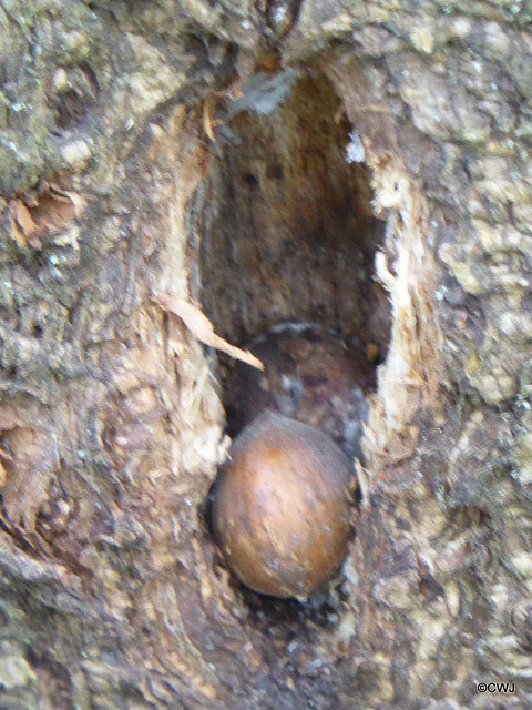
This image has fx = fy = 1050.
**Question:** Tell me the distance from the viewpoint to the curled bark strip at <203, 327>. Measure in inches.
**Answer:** Approx. 4.0 in.

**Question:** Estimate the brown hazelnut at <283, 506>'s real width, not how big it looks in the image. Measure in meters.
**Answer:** Approx. 0.014 m.

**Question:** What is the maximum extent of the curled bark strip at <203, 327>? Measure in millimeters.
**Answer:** Approx. 13 mm.

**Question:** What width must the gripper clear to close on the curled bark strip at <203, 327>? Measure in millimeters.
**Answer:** Approx. 2 mm.

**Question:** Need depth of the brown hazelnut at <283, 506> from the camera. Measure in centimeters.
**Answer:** Approx. 10.5 cm.

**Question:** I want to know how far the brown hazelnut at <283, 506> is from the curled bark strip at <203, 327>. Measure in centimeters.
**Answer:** Approx. 2.0 cm.

